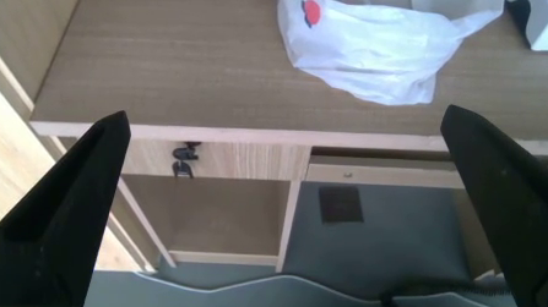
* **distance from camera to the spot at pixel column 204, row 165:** 51 centimetres
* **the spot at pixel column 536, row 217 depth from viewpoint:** 9 centimetres
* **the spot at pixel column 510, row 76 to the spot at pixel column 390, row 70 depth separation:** 6 centimetres
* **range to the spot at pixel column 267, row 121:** 43 centimetres
